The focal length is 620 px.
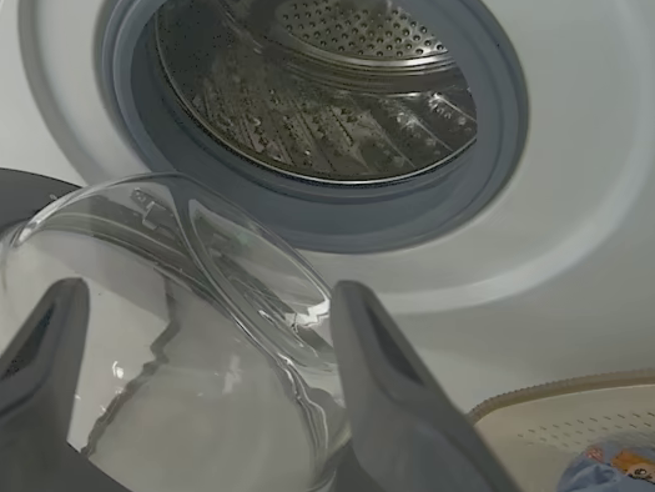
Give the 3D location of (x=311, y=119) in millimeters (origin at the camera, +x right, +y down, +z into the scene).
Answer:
(-25, -168, 827)

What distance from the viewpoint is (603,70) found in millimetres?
404

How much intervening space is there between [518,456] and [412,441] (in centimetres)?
63.7

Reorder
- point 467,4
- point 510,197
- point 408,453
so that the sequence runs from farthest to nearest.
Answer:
point 510,197 > point 467,4 > point 408,453

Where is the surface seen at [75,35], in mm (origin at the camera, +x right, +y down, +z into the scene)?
(-201, -171, 465)

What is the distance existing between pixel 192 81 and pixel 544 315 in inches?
15.97

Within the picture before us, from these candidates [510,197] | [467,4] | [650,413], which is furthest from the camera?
[650,413]

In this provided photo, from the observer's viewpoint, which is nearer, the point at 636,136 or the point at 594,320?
the point at 636,136

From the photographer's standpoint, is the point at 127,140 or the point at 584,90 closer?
the point at 584,90

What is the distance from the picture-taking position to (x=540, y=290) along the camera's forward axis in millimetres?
563

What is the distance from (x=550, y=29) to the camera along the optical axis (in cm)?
38.9

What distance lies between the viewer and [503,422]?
65.0 cm

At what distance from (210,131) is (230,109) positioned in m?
0.08

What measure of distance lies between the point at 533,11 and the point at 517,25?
1.2cm

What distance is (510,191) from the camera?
50.7cm

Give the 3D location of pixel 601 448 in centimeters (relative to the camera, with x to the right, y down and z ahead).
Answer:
(24.2, 18.3, 61.5)

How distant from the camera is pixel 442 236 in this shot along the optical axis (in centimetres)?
56.9

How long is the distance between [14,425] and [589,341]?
23.78 inches

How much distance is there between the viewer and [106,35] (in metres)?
0.46

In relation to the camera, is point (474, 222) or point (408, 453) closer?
point (408, 453)

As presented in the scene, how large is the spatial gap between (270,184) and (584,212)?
0.951 ft

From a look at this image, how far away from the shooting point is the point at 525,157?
0.48 m

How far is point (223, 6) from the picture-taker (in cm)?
81.5
